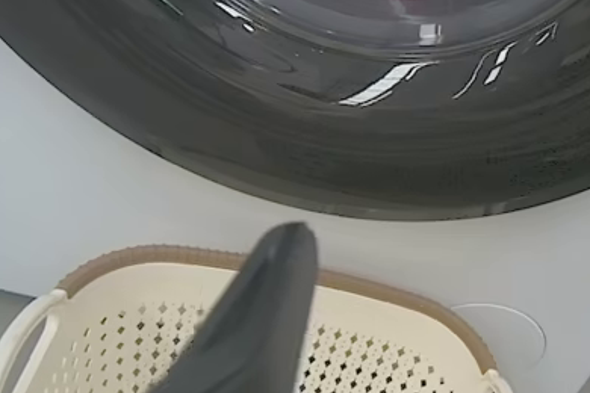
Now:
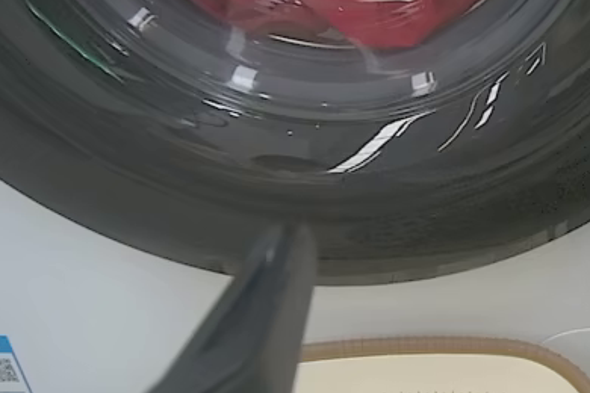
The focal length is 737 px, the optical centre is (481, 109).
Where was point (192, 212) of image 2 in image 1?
[162, 95]
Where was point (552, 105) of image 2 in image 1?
[534, 88]
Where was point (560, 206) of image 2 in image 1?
[509, 185]
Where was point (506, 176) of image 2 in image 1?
[471, 142]
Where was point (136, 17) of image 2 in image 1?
out of view
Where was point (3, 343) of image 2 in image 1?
out of view
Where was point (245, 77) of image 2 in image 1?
out of view
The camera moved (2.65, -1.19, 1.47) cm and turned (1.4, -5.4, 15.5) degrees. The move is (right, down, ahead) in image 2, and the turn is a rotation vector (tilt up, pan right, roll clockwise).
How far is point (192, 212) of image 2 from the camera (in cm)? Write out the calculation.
In image 1: (162, 95)
Lens distortion: small
With the camera's turn undone = (162, 95) rotated by (-1.4, 5.4, -15.5) degrees = (250, 187)
Parallax in x = 250 - 192 = 58 px
Pixels from centre = 250 - 481 = -231 px
Depth = (focal length * move right - pixels from centre * move ahead) / parallax = (737 * 2.65 - (-231) * 1.47) / 58 = (1953.05 - (-339.57)) / 58 = 2292.62 / 58 = 39.5 cm
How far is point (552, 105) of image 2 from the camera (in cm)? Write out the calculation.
In image 1: (534, 88)
Lens distortion: small
With the camera's turn undone = (534, 88) rotated by (-1.4, 5.4, -15.5) degrees = (598, 83)
Parallax in x = 598 - 552 = 46 px
Pixels from centre = 598 - 481 = 117 px
Depth = (focal length * move right - pixels from centre * move ahead) / parallax = (737 * 2.65 - 117 * 1.47) / 46 = (1953.05 - 171.99) / 46 = 1781.06 / 46 = 38.7 cm
